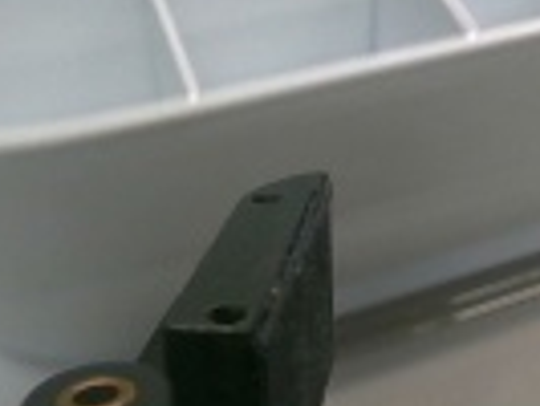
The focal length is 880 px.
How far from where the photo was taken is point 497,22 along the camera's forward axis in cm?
26.2

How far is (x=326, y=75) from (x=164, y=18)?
56 mm

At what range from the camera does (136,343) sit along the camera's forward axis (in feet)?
0.661

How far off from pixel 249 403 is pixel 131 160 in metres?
0.083

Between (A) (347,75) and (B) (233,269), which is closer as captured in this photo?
(B) (233,269)

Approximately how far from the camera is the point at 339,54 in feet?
0.823

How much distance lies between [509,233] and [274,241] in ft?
0.465

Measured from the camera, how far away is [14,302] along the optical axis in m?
0.183

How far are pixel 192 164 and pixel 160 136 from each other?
1.1cm

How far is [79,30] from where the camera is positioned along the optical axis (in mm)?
221

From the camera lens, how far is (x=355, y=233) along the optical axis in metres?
0.193

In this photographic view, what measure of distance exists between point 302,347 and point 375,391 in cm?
11.3

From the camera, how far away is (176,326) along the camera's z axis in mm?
75

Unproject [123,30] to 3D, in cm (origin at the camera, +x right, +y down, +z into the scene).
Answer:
(-3.4, -4.2, 22.4)

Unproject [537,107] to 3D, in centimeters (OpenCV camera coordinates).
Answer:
(5.5, -2.0, 17.6)

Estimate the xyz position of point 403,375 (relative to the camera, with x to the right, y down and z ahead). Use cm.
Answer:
(3.1, 3.9, 19.8)

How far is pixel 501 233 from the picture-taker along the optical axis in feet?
0.709

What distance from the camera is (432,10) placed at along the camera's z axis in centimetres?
20.4

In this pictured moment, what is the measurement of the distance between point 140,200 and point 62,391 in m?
0.089
